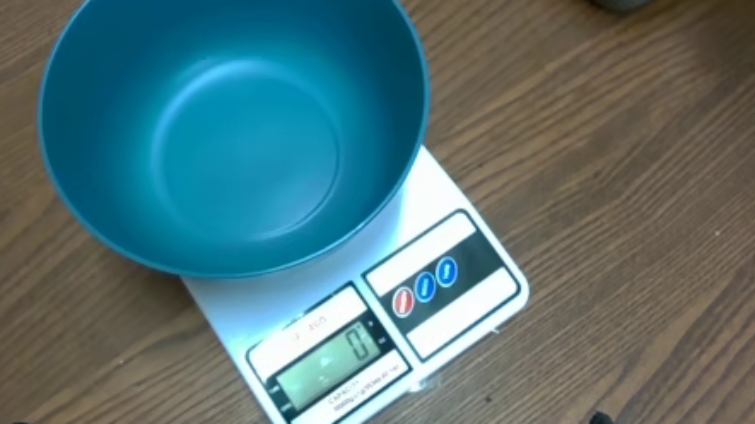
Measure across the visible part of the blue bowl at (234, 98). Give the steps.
True size ~ 16.7 cm
Opposite edges: (40, 113), (426, 113)
Size in the image = 426 - 40 = 386 px
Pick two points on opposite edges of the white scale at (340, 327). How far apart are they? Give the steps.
True size ~ 15.2 cm
Opposite edges: (240, 374), (480, 219)
Size in the image = sqrt((480 - 240)**2 + (374 - 219)**2) = 286 px
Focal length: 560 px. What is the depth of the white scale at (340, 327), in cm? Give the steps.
Depth = focal length * true size / size in the image = 560 * 15.2 / 286 = 29.8 cm
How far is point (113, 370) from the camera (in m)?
0.305
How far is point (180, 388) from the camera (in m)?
0.301
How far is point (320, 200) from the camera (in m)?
0.292
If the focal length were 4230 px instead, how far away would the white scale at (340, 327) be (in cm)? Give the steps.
Depth = focal length * true size / size in the image = 4230 * 15.2 / 286 = 224.8 cm
